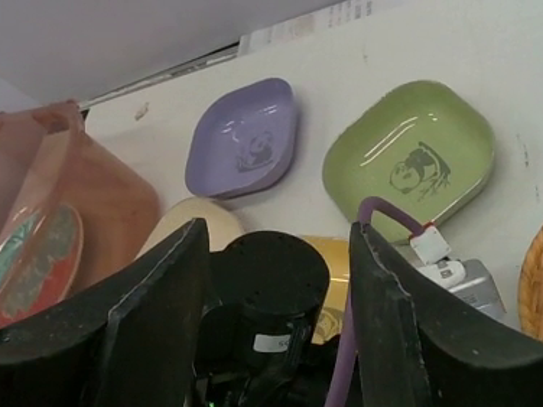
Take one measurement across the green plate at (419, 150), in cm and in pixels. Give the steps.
True size ≈ 14.4 cm
Opposite edges: (346, 214), (474, 109)
Size in pixels = √((474 − 346)² + (214 − 109)²) = 166 px
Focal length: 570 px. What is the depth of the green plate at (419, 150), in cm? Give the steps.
Distance from the camera = focal length × true size / size in pixels = 570 × 14.4 / 166 = 49.4 cm
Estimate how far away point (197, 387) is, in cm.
27.6
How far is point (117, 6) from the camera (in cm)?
80.8
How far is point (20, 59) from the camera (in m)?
0.949
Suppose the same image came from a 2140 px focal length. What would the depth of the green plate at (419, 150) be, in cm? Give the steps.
Distance from the camera = focal length × true size / size in pixels = 2140 × 14.4 / 166 = 185.6 cm
